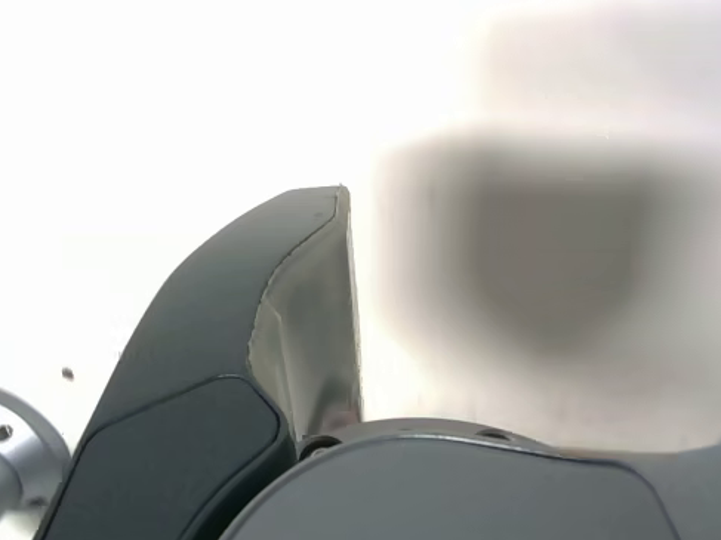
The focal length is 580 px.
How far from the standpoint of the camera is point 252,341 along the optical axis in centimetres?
8.2

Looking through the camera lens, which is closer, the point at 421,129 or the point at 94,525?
the point at 94,525

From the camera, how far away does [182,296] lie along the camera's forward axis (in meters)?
0.090

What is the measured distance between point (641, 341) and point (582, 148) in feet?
0.305

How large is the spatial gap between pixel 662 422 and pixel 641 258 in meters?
0.088

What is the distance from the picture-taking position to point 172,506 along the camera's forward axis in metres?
0.063

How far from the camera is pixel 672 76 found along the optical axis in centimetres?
20.5

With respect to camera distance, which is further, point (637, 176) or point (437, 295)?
point (437, 295)

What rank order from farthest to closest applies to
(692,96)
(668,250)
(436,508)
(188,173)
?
1. (188,173)
2. (668,250)
3. (692,96)
4. (436,508)

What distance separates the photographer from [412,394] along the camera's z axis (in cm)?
29.6

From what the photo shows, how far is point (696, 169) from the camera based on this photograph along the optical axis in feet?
0.718

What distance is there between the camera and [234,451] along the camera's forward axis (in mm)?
68

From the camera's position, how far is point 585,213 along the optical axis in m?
0.235

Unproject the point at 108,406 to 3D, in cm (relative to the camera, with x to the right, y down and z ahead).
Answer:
(-3.3, 1.8, 7.5)

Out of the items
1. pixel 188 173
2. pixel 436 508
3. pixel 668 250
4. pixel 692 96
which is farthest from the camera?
pixel 188 173

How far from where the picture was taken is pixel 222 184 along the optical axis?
0.853ft

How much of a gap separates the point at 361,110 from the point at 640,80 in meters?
0.103

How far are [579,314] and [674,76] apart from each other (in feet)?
0.341

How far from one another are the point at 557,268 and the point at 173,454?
0.211 m

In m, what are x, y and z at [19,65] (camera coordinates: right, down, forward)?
(-0.154, -0.092, 0.251)

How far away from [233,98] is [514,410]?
0.198 metres

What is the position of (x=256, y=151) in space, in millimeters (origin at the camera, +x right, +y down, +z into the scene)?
(-45, -52, 249)

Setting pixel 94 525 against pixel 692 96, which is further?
pixel 692 96
